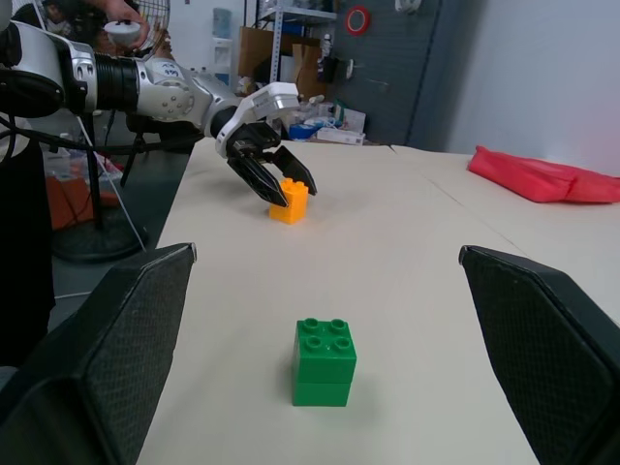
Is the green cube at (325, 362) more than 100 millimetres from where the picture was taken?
Yep
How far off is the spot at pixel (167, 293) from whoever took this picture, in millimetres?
About 81 millimetres
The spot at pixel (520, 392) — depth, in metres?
About 0.074 metres
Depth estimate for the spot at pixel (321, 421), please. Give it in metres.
About 0.203 metres
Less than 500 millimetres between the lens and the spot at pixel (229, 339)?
Yep
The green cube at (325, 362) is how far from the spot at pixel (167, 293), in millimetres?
About 132 millimetres
